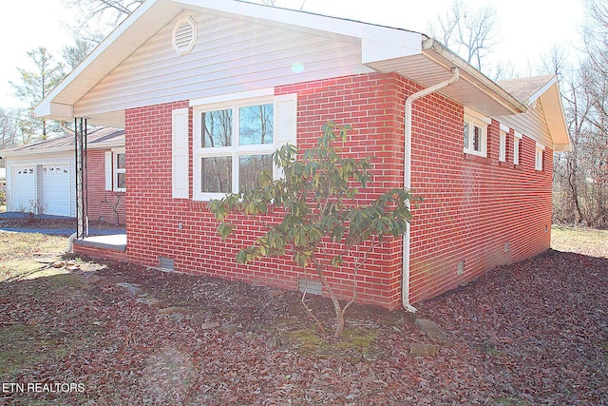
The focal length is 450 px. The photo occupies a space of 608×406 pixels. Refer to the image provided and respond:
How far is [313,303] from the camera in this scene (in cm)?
550

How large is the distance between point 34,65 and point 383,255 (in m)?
37.1

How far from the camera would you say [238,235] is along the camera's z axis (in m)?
6.50

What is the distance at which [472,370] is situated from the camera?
3.96 meters

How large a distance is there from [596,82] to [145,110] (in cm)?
2122

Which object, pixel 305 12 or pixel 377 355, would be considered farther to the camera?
pixel 305 12

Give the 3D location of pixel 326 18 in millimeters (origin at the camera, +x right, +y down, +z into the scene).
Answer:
(253, -2091, 5070)

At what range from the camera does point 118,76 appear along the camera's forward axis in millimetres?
8180

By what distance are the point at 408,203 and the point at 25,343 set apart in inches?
173

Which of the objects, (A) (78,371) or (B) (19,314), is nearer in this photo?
(A) (78,371)

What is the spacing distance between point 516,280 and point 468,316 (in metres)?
3.00

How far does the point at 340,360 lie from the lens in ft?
12.9

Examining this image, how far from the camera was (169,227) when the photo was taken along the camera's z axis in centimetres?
748

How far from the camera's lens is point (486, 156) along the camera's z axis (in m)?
8.43

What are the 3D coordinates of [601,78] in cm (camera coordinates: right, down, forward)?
(1361, -569, 2042)

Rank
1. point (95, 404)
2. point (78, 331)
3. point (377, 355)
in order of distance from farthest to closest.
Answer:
point (78, 331) → point (377, 355) → point (95, 404)

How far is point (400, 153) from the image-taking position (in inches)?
208

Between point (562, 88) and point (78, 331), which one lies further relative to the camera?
point (562, 88)

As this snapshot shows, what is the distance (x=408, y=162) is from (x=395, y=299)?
1639 millimetres

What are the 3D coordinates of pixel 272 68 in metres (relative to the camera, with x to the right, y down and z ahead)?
(-0.43, -1.82, 6.08)

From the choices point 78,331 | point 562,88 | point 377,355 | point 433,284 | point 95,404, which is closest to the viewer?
point 95,404

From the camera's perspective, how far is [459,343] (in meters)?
4.57

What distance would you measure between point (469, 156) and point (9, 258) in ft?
29.9
